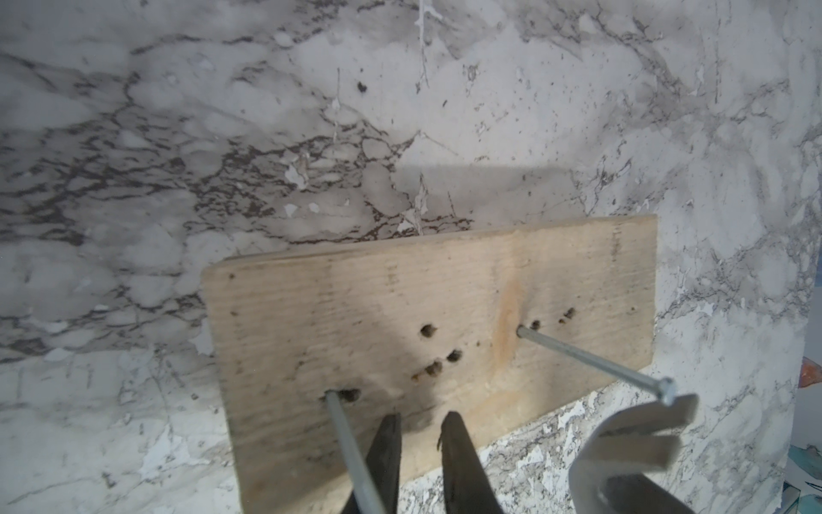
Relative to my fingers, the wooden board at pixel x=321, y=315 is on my left.
